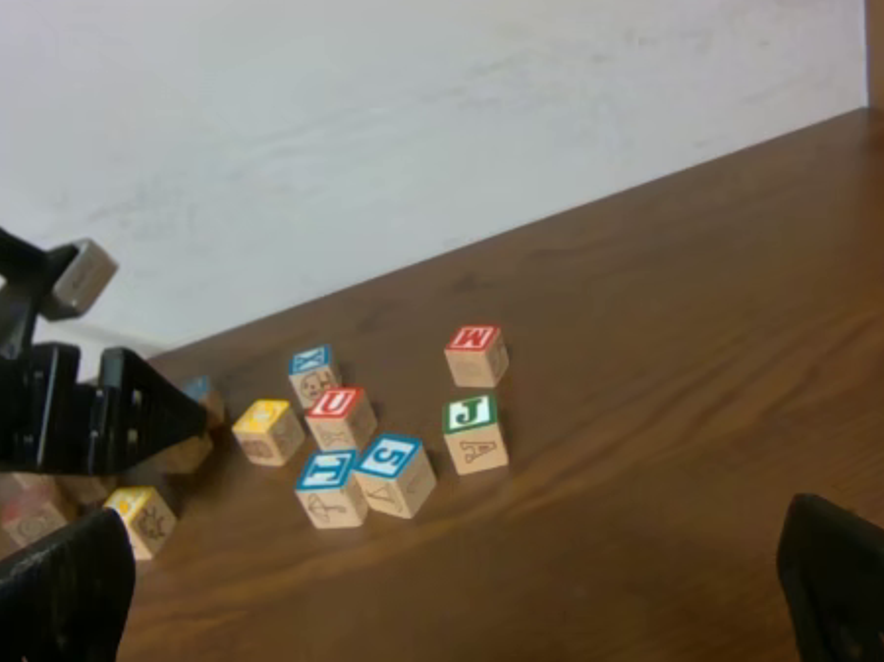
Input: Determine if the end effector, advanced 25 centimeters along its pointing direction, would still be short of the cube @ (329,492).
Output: No.
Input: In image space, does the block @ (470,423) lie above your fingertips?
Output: Yes.
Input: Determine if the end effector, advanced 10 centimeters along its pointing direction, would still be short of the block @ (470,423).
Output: Yes.
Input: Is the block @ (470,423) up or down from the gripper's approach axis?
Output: down
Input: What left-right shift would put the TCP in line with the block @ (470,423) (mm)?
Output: right: 13
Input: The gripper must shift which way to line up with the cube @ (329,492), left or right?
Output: left
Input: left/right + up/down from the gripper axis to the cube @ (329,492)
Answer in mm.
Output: left: 62 / down: 144
